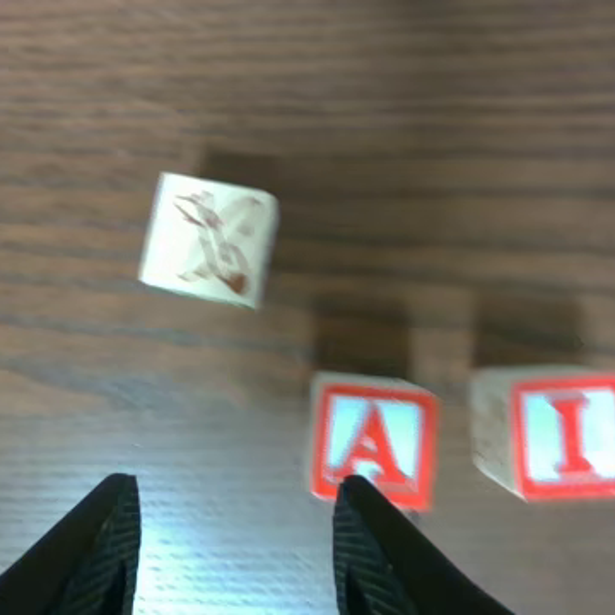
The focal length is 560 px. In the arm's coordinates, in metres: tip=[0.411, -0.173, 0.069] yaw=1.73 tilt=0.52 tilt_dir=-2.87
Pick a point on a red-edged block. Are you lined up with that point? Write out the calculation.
Red-edged block: pixel (376, 412)
Where the gripper would land: (244, 432)
Offset right in the picture ~ 0.034 m
Offset up in the picture ~ 0.011 m
Picture right, in the arm's axes = (cos(yaw), sin(yaw)) = (cos(1.73), sin(1.73)) = (-0.159, 0.987)
Picture up, in the arm's axes = (-sin(yaw), cos(yaw)) = (-0.987, -0.159)
Move = offset right * picture right + offset up * picture up = 0.034 * (-0.159, 0.987) + 0.011 * (-0.987, -0.159) = (-0.016, 0.032) m
Goal = tip + move = (0.411, -0.173) + (-0.016, 0.032) = (0.395, -0.141) m
Length of the move = sqrt((-0.016)**2 + 0.032**2) = 0.036 m
Lined up (within 0.02 m)? 0.036 >= 0.02, so no
